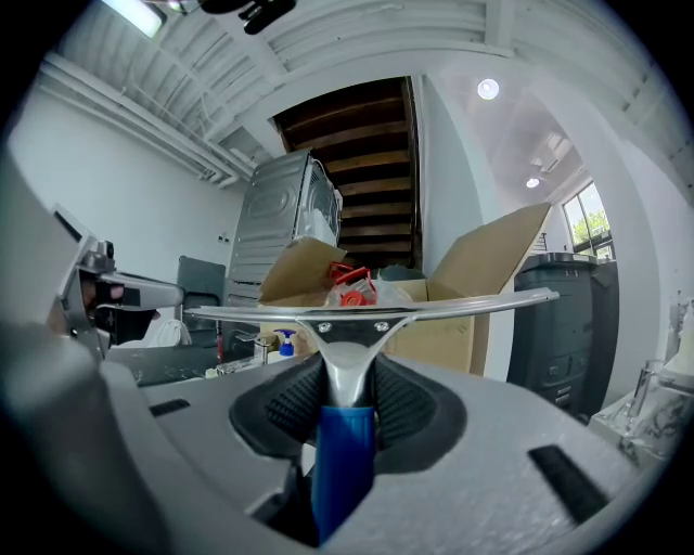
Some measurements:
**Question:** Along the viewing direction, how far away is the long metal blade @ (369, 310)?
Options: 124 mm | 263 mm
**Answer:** 124 mm

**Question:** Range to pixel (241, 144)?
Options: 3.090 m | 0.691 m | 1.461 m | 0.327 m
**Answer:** 1.461 m

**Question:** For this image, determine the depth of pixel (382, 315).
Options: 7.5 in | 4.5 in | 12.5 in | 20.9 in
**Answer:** 4.5 in

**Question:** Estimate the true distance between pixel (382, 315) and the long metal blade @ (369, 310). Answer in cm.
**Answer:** 1.3 cm.

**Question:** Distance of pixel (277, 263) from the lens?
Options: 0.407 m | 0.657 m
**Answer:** 0.407 m

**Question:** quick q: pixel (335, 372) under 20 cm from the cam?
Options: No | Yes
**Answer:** Yes

